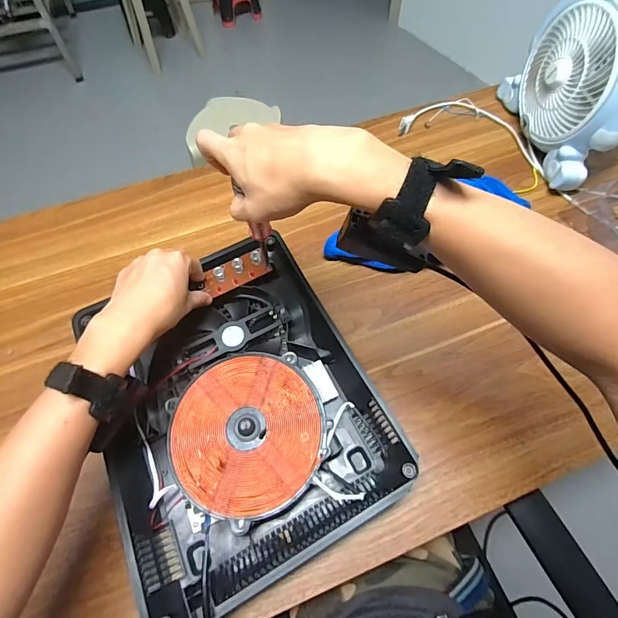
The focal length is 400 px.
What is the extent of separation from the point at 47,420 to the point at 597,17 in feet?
2.565

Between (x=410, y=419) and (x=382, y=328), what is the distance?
0.114 meters

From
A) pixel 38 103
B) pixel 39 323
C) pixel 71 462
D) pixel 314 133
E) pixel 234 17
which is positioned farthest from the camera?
pixel 234 17

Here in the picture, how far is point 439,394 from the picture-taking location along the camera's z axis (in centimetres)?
49.5

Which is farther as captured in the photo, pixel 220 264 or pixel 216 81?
pixel 216 81

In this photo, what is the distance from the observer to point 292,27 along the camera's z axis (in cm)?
215.7

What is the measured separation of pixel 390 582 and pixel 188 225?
55.1 cm

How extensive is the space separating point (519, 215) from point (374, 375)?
0.281 metres

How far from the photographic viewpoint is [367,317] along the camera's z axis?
536 mm

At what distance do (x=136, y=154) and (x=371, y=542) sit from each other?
2216mm

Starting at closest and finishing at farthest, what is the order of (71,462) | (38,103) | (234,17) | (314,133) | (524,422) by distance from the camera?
(314,133) → (71,462) → (524,422) → (38,103) → (234,17)

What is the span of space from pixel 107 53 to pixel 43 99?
39.7 centimetres

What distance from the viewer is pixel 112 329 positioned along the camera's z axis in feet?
1.156

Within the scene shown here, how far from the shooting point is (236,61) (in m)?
1.980

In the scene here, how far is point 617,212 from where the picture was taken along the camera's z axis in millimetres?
601

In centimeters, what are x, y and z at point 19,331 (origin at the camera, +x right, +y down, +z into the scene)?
(-38.3, 2.6, 53.5)

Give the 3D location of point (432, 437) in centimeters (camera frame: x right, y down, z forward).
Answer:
(13.7, 13.9, 47.4)

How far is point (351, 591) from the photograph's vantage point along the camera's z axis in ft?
1.788

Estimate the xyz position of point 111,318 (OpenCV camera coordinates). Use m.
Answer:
(-0.175, 0.005, 0.358)

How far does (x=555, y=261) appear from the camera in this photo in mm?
242

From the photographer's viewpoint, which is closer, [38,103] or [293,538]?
[293,538]

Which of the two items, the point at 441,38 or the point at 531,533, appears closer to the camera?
the point at 531,533

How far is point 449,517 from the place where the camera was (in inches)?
17.45
